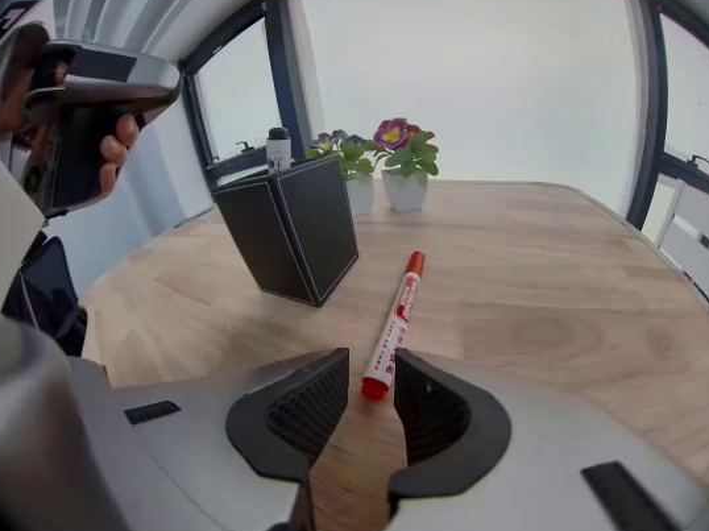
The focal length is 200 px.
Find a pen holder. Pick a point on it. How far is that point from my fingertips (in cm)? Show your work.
Where the fingertips would meet: pixel (354, 345), depth ≈ 10.7 cm
Pen holder: pixel (289, 222), depth ≈ 12.8 cm
Forward = object depth - fingertip depth = 12.8 - 10.7 = 2.1 cm
Right of the fingertips ≈ -4.5 cm
Down from the fingertips ≈ -7.4 cm
Total distance = √(forward² + right² + down²) = √(2.1² + (-4.5)² + (-7.4)²) = 8.9 cm
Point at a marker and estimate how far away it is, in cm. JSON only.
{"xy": [377, 381], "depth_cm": 9.9}
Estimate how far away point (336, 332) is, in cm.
14.8
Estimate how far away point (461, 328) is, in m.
0.133
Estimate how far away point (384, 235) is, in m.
0.274
